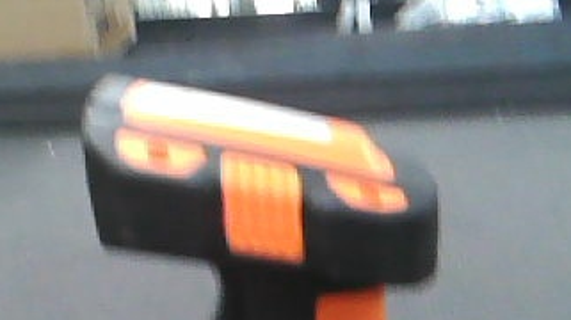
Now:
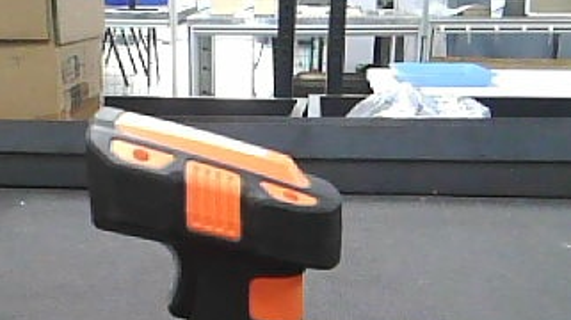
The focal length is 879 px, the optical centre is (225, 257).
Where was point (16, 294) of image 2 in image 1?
[45, 262]
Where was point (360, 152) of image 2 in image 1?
[422, 67]
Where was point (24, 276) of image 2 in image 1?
[53, 240]
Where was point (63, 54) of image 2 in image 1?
out of view
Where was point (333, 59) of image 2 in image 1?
out of view
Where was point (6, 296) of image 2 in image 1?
[33, 265]
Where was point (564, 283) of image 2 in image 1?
out of view
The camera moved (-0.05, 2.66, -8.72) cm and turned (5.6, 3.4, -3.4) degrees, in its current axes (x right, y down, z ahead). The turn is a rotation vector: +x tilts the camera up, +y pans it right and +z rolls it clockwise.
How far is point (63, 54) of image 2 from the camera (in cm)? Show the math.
In image 1: out of view, so can't triangulate
Depth ≈ 103.8 cm
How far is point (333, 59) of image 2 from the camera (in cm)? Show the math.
In image 1: out of view, so can't triangulate
Depth ≈ 200.6 cm
